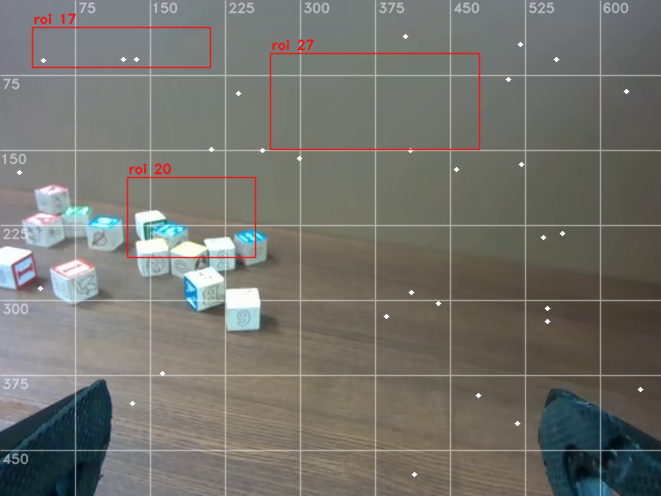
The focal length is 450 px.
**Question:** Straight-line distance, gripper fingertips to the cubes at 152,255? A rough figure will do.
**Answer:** 43 cm

